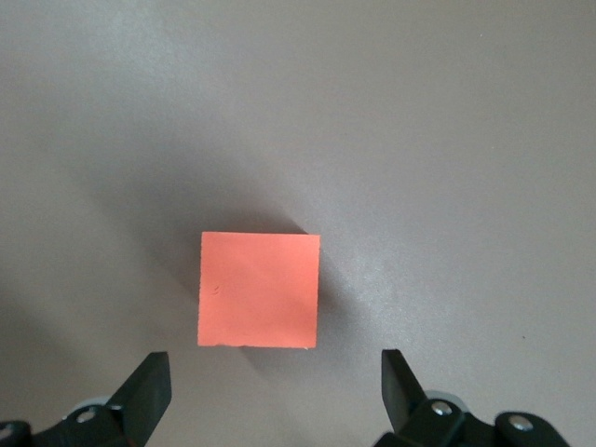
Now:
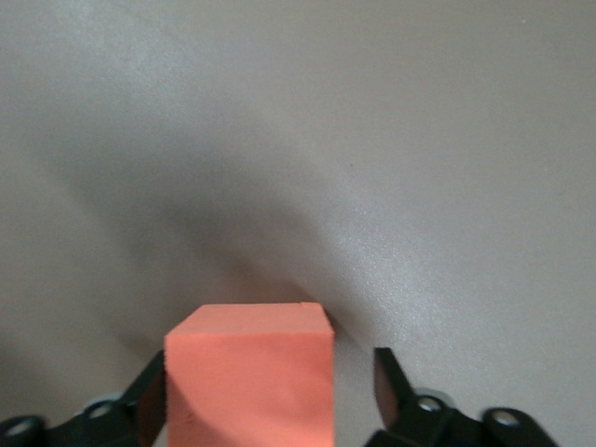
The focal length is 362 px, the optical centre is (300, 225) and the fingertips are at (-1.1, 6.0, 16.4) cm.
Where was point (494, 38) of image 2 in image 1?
[459, 46]
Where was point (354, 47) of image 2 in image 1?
[352, 45]
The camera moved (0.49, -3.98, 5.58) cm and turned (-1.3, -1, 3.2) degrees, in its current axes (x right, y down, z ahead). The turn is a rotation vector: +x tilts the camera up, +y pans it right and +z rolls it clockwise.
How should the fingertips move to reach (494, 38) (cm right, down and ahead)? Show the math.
Match in image 1: (459, 46)
Lens distortion: small
Without the rotation = (459, 46) rotated by (1.3, 1, -3.2) degrees = (458, 25)
Parallax in x = 458 - 494 = -36 px
Pixels from centre = 458 - 300 = 158 px
Depth = (focal length * move right - pixels from centre * move ahead) / parallax = (362 * 0.49 - 158 * 5.58) / (-36) = (177.38 - 881.64) / (-36) = -704.26 / (-36) = 19.6 cm
Right of the camera: about 10.7 cm
Down from the camera: about -10.2 cm
Offset = (right, down, depth) - fingertips = (10.7, -10.2, 19.6) - (-1.1, 6.0, 16.4) = (11.8, -16.2, 3.2) cm
Would the fingertips close on that exact spot? no
